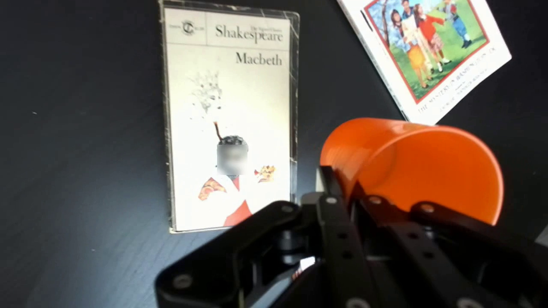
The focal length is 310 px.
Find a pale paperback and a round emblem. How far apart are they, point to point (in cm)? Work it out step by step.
Pale paperback: at (231, 116), depth ≈ 25.3 cm
Round emblem: at (188, 28), depth ≈ 23.4 cm
Gap across the image ≈ 7.0 cm
Depth gap = 25.3 - 23.4 = 1.9 cm
Distance = sqrt(gap across the image^2 + depth gap^2) = sqrt(7.0^2 + 1.9^2) = 7.3 cm
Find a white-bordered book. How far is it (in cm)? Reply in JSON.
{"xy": [439, 53], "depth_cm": 31.6}
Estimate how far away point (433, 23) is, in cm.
30.8
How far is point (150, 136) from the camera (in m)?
0.250
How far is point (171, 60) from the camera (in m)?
0.234
